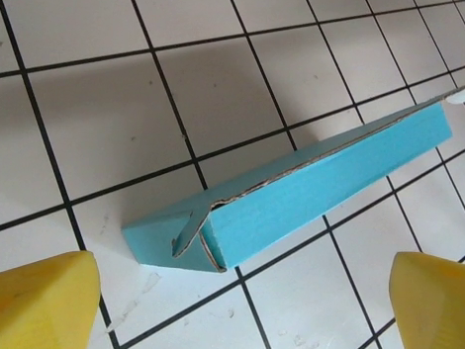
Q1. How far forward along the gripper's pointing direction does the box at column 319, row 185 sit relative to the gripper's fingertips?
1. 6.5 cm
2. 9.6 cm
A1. 2

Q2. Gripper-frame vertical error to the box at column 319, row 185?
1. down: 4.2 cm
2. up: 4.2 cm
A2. 1

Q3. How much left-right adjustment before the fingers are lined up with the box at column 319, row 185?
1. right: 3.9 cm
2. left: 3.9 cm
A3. 1

